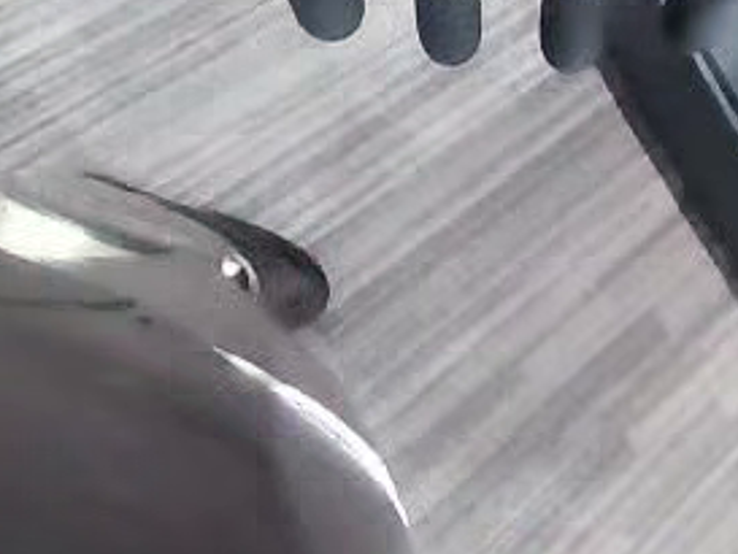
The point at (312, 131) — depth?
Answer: The point at (312, 131) sits about 0.644 metres away.
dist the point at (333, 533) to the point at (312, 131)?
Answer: Just about 0.477 metres.
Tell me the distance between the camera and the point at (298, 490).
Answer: I'd estimate 0.196 metres.
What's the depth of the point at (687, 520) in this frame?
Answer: Roughly 0.706 metres from the viewpoint.
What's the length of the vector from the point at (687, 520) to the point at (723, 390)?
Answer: Roughly 0.121 metres in a straight line.
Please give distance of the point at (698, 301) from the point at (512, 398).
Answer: My estimate is 0.203 metres.
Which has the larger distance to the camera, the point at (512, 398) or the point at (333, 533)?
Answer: I'd go with the point at (512, 398).
